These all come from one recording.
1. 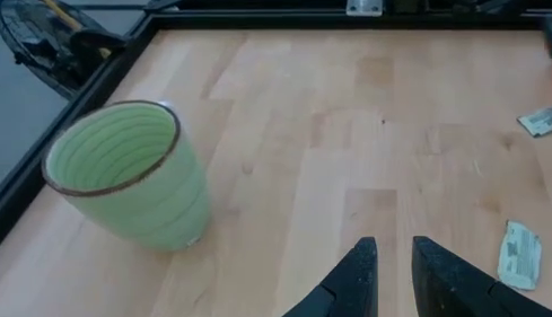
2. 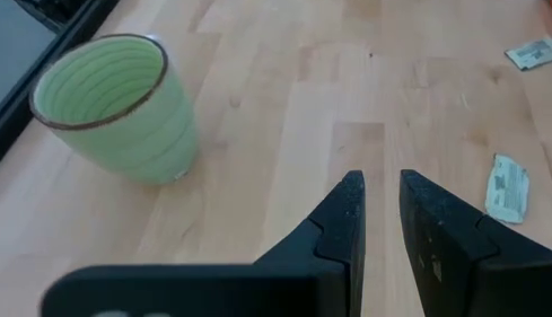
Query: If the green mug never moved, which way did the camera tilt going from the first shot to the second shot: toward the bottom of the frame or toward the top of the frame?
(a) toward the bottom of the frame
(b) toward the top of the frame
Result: a
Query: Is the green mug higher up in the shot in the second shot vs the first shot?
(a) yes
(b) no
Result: a
